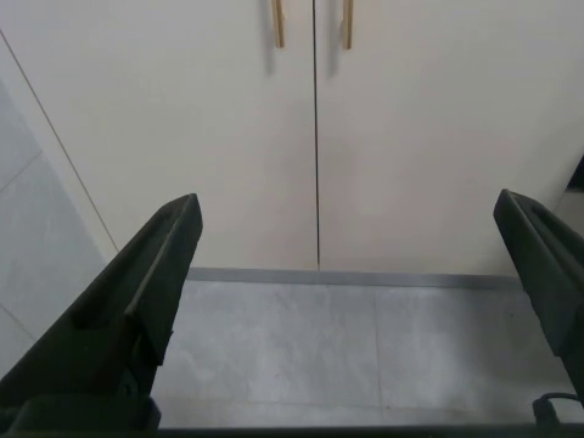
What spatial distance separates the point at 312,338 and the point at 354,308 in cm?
12.6

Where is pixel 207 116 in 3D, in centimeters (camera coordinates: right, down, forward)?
(-12.8, -15.7, 61.5)

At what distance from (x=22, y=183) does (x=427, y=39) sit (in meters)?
0.64

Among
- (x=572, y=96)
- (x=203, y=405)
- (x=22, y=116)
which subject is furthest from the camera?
(x=203, y=405)

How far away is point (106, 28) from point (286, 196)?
36.1 centimetres

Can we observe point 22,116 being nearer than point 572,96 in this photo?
No

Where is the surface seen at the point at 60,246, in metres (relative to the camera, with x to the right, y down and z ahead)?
(-0.413, 0.049, 0.732)

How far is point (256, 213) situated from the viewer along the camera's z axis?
29.48 inches

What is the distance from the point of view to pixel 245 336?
2.904 feet

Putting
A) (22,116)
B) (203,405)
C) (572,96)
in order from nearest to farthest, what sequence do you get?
1. (572,96)
2. (22,116)
3. (203,405)

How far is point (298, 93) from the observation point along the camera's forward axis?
0.57 meters

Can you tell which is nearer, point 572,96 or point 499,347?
point 572,96

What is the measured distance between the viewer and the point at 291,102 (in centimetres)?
58.6

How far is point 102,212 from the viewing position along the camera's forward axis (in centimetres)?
77.2

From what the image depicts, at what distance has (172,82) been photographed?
1.904 feet

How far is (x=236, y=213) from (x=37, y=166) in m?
0.33

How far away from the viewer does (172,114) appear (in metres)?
0.62

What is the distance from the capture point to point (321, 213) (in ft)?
2.42

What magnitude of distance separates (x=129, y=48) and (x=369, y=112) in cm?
34.3

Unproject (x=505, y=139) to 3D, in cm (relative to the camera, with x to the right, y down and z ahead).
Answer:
(33.0, -12.4, 59.0)

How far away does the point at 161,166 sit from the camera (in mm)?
686

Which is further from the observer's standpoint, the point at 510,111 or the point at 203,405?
the point at 203,405

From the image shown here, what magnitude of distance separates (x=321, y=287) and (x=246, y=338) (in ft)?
0.72
